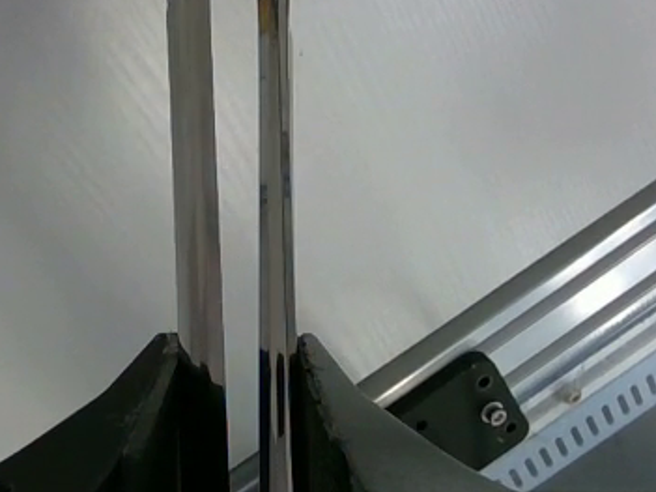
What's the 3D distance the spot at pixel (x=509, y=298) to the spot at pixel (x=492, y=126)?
The distance of the spot at pixel (x=509, y=298) from the spot at pixel (x=492, y=126) is about 96 mm.

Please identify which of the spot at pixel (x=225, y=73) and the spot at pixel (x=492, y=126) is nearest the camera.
Comparing how far the spot at pixel (x=225, y=73) and the spot at pixel (x=492, y=126) are from the camera, the nearer is the spot at pixel (x=225, y=73).

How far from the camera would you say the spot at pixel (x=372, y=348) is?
In camera coordinates, the spot at pixel (x=372, y=348) has a depth of 377 mm.

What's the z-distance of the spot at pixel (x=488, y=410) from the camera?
The depth of the spot at pixel (x=488, y=410) is 412 mm.

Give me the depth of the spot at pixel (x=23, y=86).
In camera coordinates, the spot at pixel (x=23, y=86) has a depth of 267 mm.

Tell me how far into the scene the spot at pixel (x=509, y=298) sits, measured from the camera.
The z-distance from the camera to the spot at pixel (x=509, y=298) is 396 mm.

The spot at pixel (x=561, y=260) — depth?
The spot at pixel (x=561, y=260) has a depth from the camera of 398 mm.

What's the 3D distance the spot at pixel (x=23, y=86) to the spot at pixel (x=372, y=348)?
The 3D distance between the spot at pixel (x=23, y=86) and the spot at pixel (x=372, y=348) comes to 210 mm.

